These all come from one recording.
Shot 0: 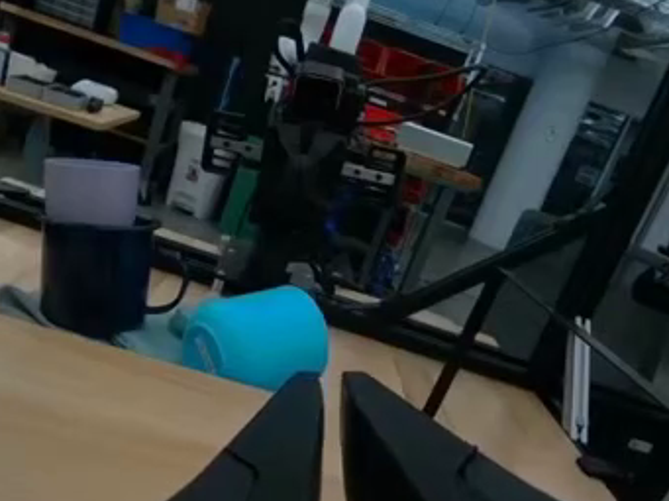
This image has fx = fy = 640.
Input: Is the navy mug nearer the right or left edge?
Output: left
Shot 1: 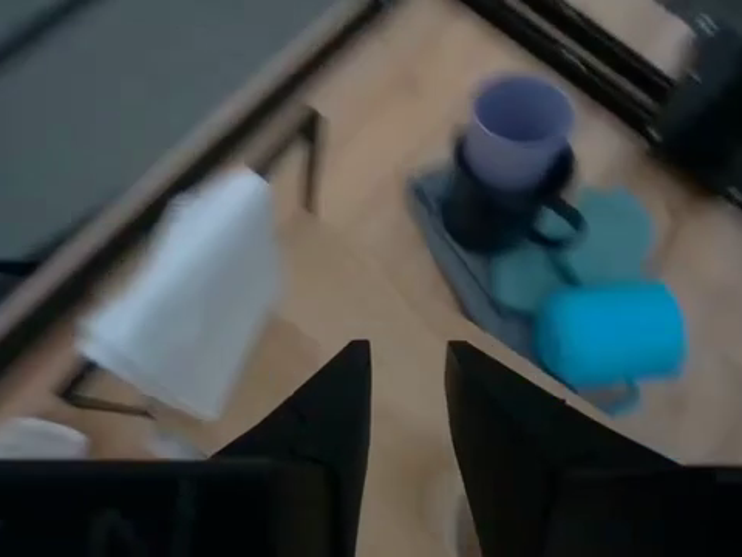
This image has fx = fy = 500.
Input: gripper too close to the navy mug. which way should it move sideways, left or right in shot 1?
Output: left
